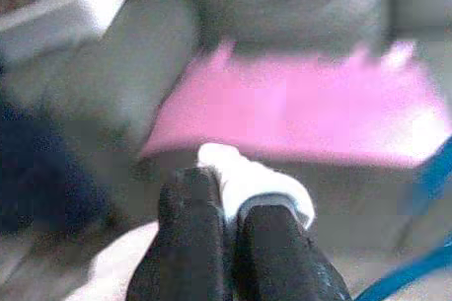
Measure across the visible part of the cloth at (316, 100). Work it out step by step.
Physical span ≈ 55.5 cm
Endpoints: (171, 94), (445, 106)
Span in pixels = √((445 - 171)² + (106 - 94)²) = 274 px
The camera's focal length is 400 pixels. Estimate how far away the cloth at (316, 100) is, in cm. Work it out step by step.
Distance from the camera = focal length · physical span / span in pixels = 400 · 55.5 / 274 = 81.0 cm
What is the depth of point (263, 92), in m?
0.875
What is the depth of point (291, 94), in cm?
86.2
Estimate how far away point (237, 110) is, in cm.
82.8
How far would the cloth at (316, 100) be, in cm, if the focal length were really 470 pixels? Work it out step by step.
Distance from the camera = focal length · physical span / span in pixels = 470 · 55.5 / 274 = 95.2 cm
